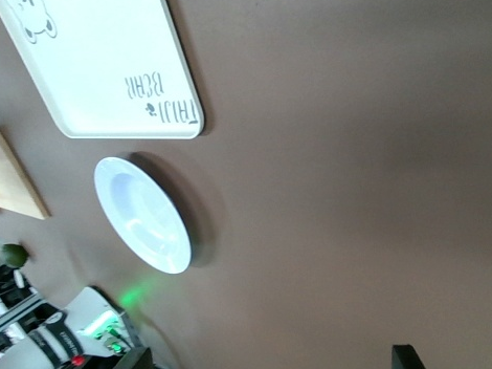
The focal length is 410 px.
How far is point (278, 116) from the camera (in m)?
0.434
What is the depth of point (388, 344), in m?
0.517
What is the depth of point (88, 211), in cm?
85.7
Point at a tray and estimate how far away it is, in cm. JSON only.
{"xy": [89, 41], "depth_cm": 54.9}
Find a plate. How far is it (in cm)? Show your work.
Location: (144, 215)
Endpoints: (103, 159), (182, 270)
Size in the image = √((182 − 103)² + (270 − 159)²) = 136 px
Real size ≈ 21.4 cm
Distance from the camera = focal length × real size / size in the image = 410 × 21.4 / 136 = 64.5 cm
